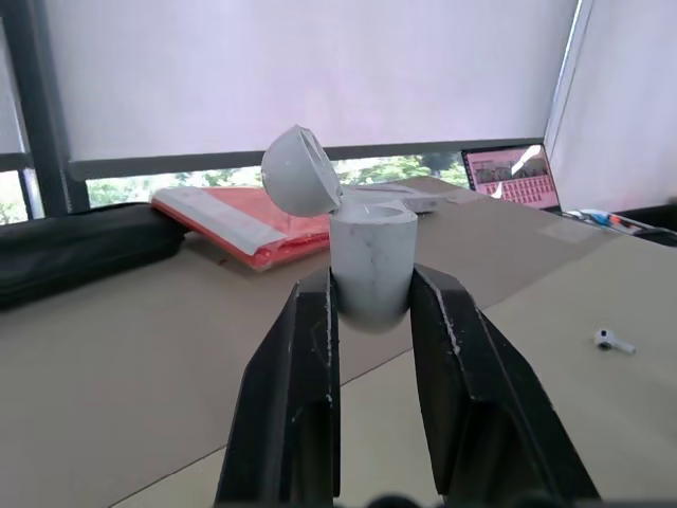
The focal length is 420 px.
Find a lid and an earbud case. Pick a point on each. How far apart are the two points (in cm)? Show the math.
Lid: pixel (298, 173), depth ≈ 9.2 cm
Earbud case: pixel (370, 255), depth ≈ 8.9 cm
Offset across the image ≈ 2.4 cm
Depth offset = 9.2 - 8.9 = 0.3 cm
Straight-line distance = sqrt(offset across the image^2 + depth offset^2) = sqrt(2.4^2 + 0.3^2) = 2.4 cm
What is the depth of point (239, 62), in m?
0.685
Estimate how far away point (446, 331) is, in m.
0.071
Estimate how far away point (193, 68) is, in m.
0.647
